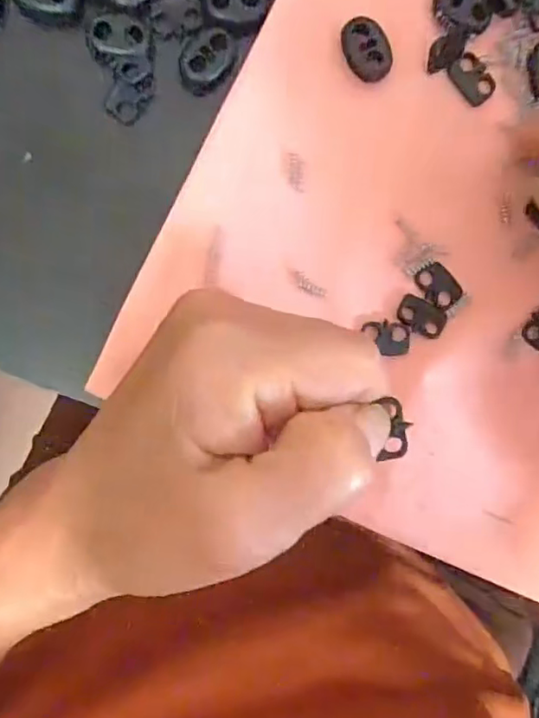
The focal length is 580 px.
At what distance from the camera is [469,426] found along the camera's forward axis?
8.42 inches

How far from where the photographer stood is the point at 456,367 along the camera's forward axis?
8.37 inches

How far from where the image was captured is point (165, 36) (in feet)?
0.657

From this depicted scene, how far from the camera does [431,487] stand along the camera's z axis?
212mm

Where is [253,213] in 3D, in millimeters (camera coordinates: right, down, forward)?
(-6, -52, 207)

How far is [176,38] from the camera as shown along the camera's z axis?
0.657ft

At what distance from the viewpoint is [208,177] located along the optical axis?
20.3 centimetres

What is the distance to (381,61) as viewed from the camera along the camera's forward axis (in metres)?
0.203

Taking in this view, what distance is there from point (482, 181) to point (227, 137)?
94 mm

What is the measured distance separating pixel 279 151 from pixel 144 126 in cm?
4.8

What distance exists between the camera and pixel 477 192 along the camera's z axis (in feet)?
0.695

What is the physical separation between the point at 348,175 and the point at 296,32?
0.051 metres

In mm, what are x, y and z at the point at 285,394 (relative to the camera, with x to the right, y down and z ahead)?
(4, 9, 138)

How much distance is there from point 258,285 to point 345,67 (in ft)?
0.270

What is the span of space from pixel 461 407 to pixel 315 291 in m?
0.069

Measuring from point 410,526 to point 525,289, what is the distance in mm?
98

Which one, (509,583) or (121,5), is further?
(509,583)

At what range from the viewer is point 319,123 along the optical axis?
206mm

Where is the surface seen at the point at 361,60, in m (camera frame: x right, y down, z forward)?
(0.032, -0.104, 0.203)
